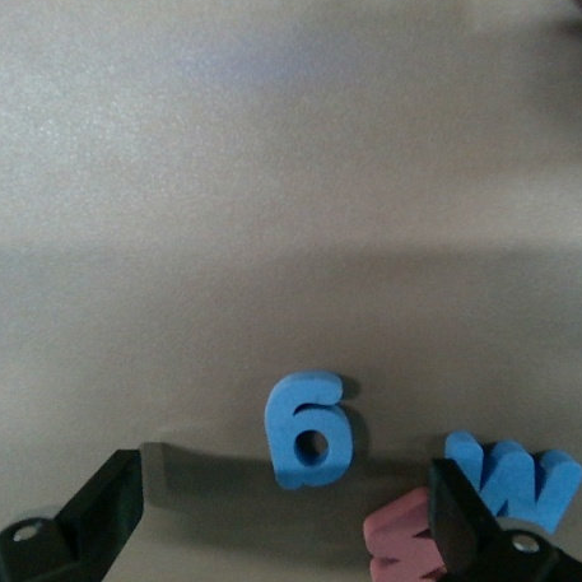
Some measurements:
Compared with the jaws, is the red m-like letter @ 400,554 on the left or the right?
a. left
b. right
b
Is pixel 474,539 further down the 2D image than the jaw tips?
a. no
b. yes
b
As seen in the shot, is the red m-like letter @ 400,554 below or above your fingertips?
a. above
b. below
b
